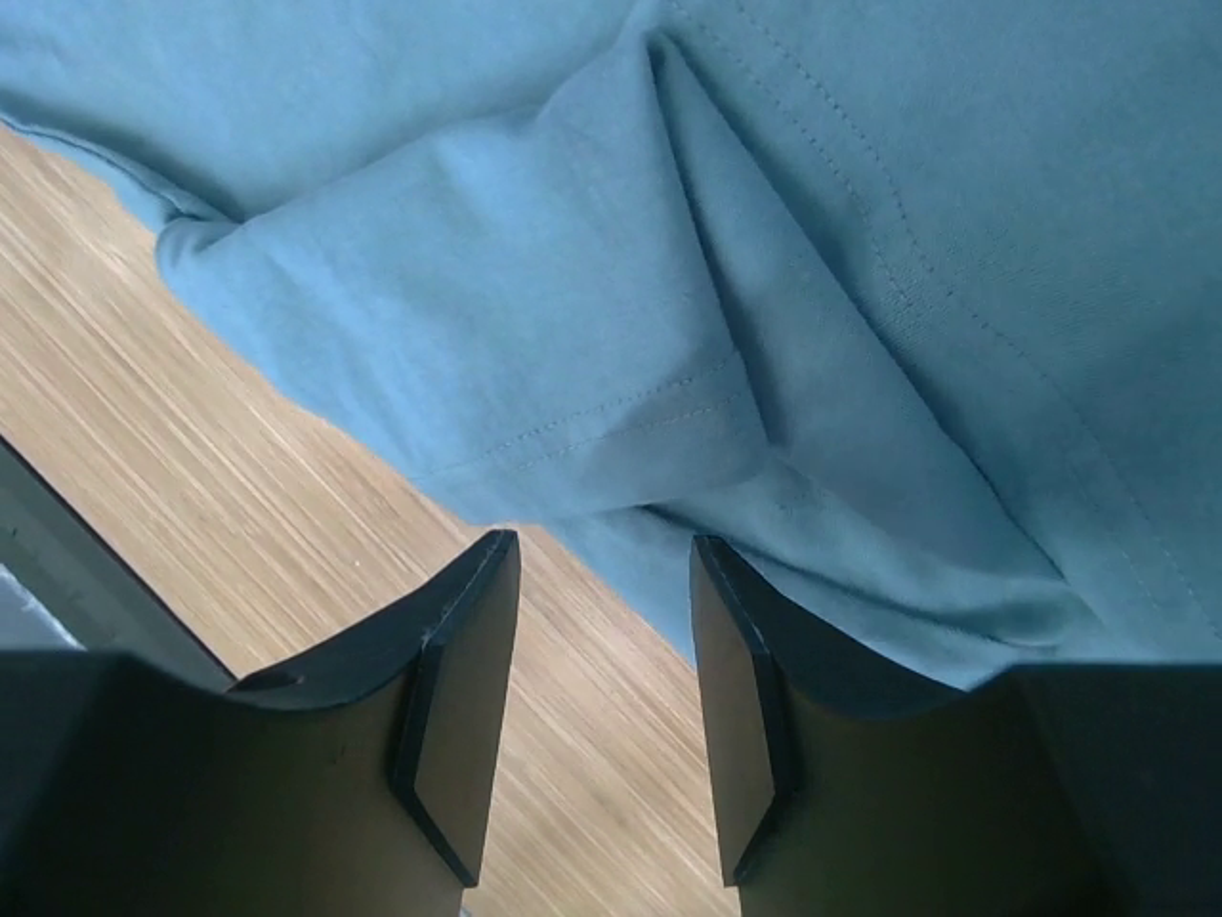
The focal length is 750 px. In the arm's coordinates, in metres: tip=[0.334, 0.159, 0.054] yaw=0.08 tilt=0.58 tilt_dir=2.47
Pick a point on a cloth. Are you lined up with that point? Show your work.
Cloth: pixel (837, 285)
Spot straight below the gripper: (641, 501)
Offset right in the picture: about 0.033 m
Offset up in the picture: about 0.051 m
Picture right, in the arm's axes = (cos(yaw), sin(yaw)) = (cos(0.08), sin(0.08)) = (0.997, 0.080)
Picture up, in the arm's axes = (-sin(yaw), cos(yaw)) = (-0.080, 0.997)
Move = offset right * picture right + offset up * picture up = 0.033 * (0.997, 0.080) + 0.051 * (-0.080, 0.997) = (0.029, 0.053) m
Goal = tip + move = (0.334, 0.159) + (0.029, 0.053) = (0.363, 0.212) m
Distance to move = sqrt(0.029^2 + 0.053^2) = 0.060 m
Lined up (within 0.02 m)? 0.060 >= 0.02, so no
